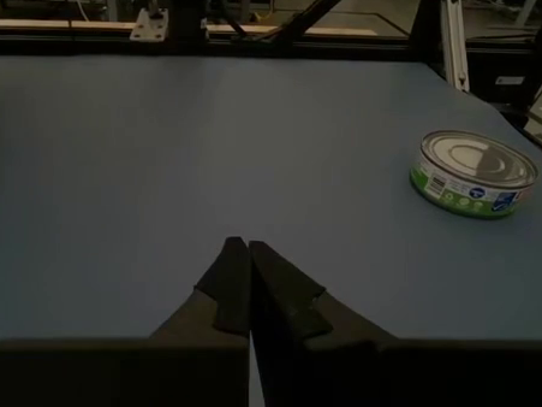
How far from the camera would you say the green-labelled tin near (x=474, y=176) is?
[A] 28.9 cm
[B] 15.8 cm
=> A
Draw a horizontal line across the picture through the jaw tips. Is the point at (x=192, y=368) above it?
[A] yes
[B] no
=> B
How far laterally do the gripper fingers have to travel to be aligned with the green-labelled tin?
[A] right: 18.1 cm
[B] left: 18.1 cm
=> A
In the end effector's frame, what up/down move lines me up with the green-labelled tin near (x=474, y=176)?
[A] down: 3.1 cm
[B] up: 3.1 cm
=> A
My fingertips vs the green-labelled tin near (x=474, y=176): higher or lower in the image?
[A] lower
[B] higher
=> A
